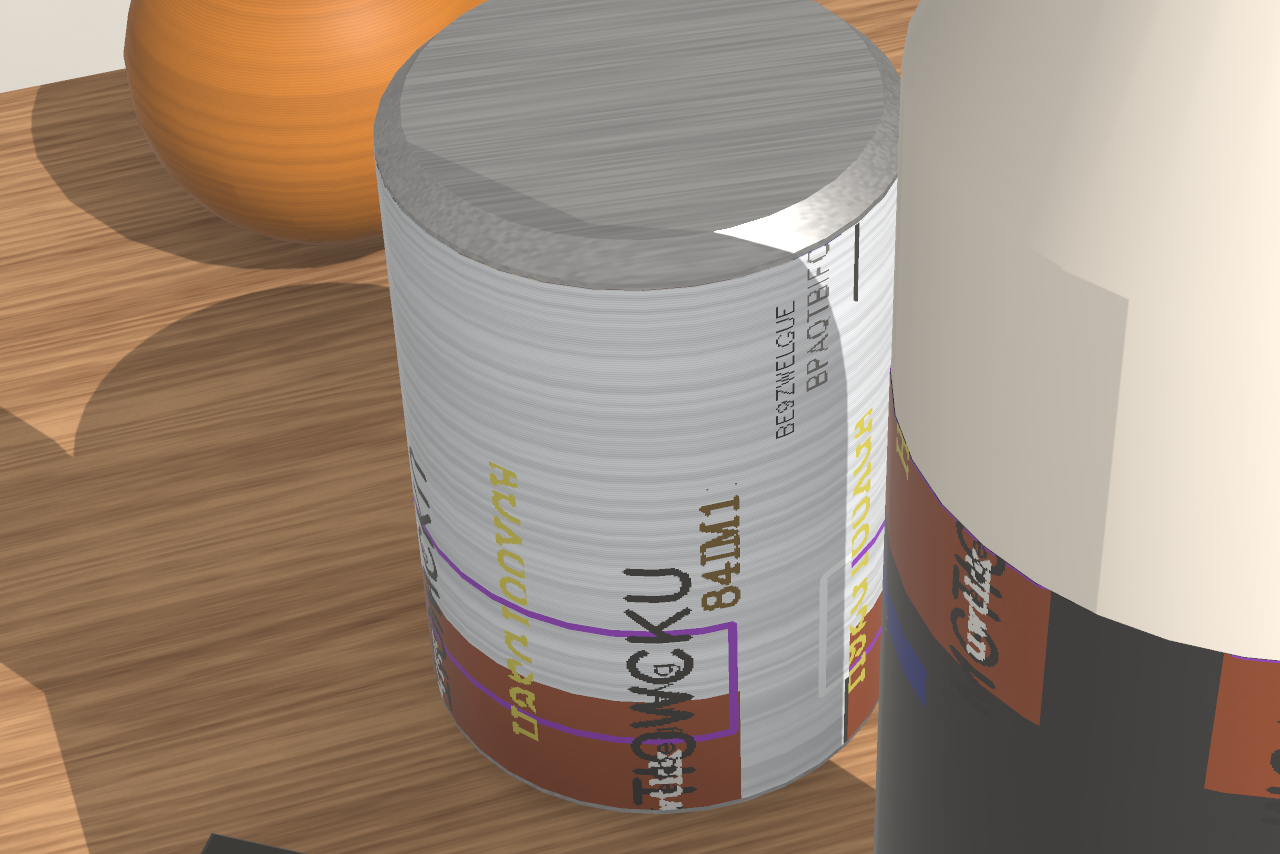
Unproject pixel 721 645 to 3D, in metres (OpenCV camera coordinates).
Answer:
(0.012, 0.031, 0.404)

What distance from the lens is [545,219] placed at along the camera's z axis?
1.192ft

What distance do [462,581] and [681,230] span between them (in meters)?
0.077

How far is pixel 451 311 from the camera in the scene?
376 mm

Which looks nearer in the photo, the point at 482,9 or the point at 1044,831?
the point at 1044,831

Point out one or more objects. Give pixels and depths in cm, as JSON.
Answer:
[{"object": "can", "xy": [647, 384], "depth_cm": 37.0}]

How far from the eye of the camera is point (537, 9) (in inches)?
15.79

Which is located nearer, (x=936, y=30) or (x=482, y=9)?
(x=936, y=30)

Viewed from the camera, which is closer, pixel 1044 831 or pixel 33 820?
pixel 1044 831

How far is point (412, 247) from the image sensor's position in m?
0.376

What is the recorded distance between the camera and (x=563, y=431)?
378mm

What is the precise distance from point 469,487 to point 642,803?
0.061 metres

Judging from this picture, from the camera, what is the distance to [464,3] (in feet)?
1.671

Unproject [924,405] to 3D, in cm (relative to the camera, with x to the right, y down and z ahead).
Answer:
(2.6, -0.2, 26.0)

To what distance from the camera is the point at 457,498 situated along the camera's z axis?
400mm

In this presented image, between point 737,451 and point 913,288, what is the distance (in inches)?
4.98

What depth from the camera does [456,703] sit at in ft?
1.432
